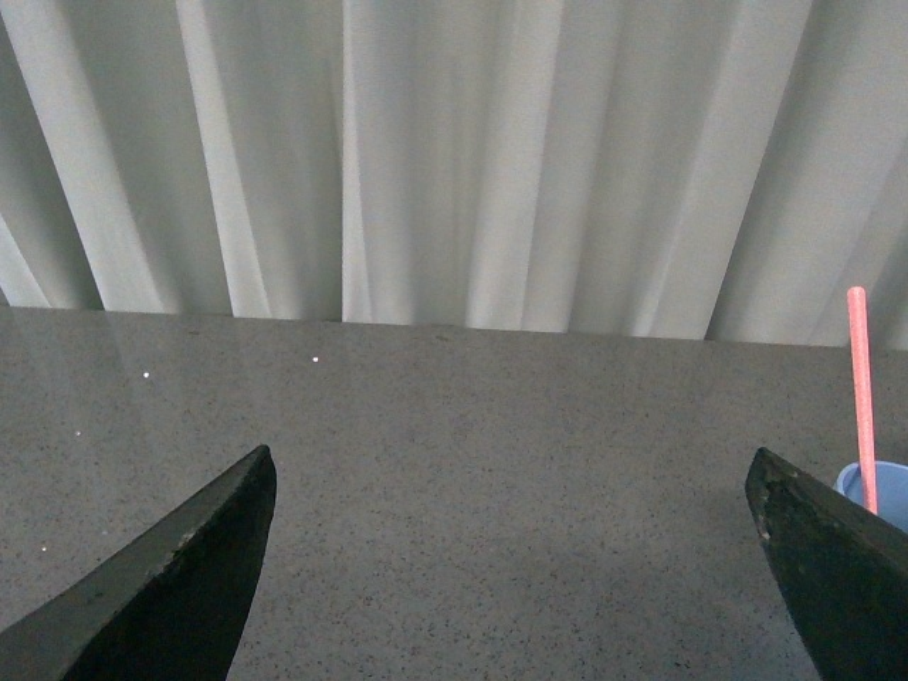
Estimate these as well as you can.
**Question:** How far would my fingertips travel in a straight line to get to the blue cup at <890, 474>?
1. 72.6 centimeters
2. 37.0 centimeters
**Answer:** 2. 37.0 centimeters

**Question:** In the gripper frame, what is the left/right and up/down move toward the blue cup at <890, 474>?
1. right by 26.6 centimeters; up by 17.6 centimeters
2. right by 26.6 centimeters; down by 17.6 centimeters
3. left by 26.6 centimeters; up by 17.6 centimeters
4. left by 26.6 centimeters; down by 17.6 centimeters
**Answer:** 2. right by 26.6 centimeters; down by 17.6 centimeters

